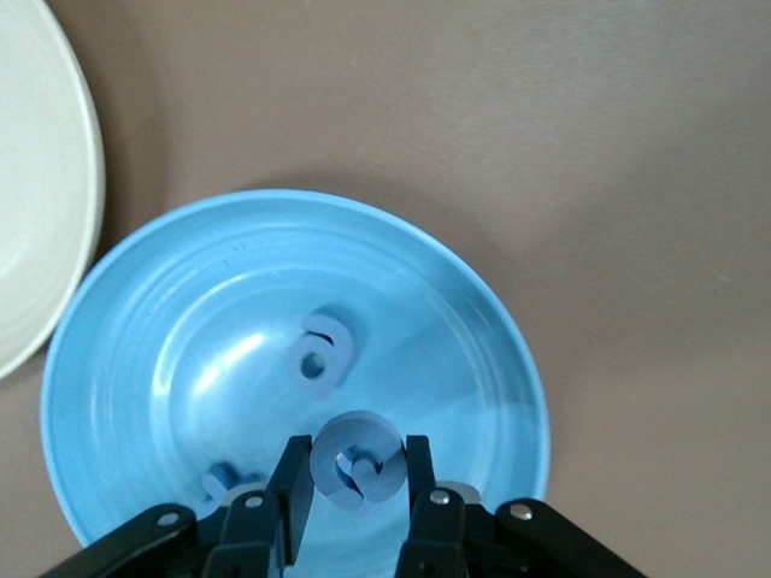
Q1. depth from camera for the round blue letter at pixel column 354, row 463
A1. About 5.6 inches.

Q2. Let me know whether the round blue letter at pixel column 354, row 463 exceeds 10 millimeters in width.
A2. Yep.

